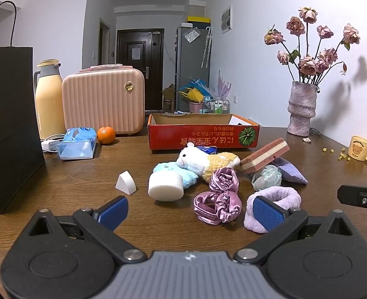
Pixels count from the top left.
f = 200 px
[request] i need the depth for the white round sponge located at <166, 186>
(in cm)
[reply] 30.9
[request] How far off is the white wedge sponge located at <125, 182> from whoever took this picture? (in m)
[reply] 0.352
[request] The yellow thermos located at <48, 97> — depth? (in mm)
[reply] 580
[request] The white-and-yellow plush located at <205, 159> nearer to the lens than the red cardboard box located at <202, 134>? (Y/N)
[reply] Y
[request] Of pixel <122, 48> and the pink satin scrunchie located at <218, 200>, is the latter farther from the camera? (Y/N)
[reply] N
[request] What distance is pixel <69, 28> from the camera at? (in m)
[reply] 2.080
